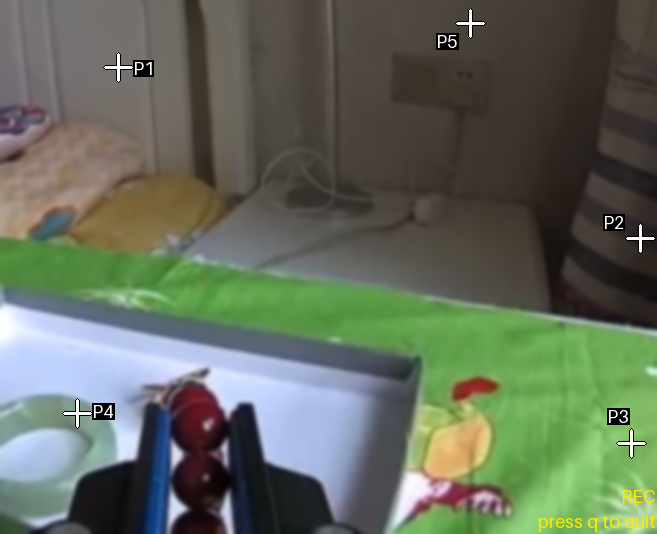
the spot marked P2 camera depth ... 69.0 centimetres
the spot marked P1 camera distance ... 110.7 centimetres
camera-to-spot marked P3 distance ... 30.4 centimetres
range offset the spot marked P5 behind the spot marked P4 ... 67.9 centimetres
